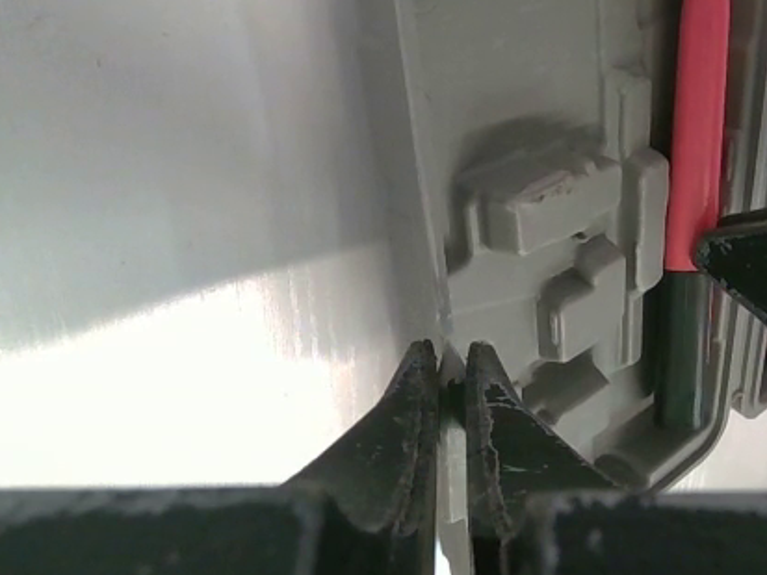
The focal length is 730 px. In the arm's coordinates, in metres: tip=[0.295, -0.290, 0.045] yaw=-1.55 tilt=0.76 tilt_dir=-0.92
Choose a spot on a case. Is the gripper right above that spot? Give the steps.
Case: pixel (515, 106)
Going straight down, the gripper lands at: (372, 305)
Gap right in the image ≈ 0.039 m
Gap up in the image ≈ 0.042 m
Image right, in the arm's axes = (cos(yaw), sin(yaw)) = (cos(-1.55), sin(-1.55)) = (0.021, -1.000)
Image up, in the arm's axes = (-sin(yaw), cos(yaw)) = (1.000, 0.021)
Move = gap right × image right + gap up × image up = 0.039 × (0.021, -1.000) + 0.042 × (1.000, 0.021) = (0.043, -0.038) m
New position = tip + move = (0.295, -0.290) + (0.043, -0.038) = (0.338, -0.328) m
Distance to move = √(0.043² + (-0.038)²) = 0.057 m
Lined up (within 0.02 m)? 0.057 ≥ 0.02, so no
